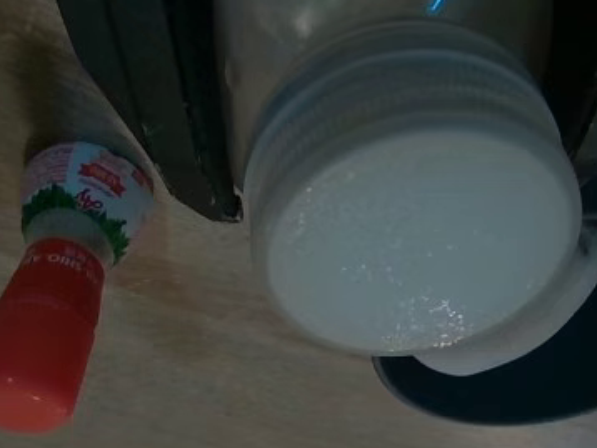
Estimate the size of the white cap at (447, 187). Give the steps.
Physical span ≈ 3.3 cm
Opposite edges: (252, 219), (570, 168)
Apparent span = √((570 - 252)² + (219 - 168)²) = 322 px
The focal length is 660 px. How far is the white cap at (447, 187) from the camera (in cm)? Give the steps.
Depth = focal length · physical span / apparent span = 660 · 3.3 / 322 = 6.8 cm
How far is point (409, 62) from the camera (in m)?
0.07
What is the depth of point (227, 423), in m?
0.35
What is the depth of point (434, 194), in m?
0.07
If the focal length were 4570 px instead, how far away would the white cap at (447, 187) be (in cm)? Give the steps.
Depth = focal length · physical span / apparent span = 4570 · 3.3 / 322 = 46.8 cm
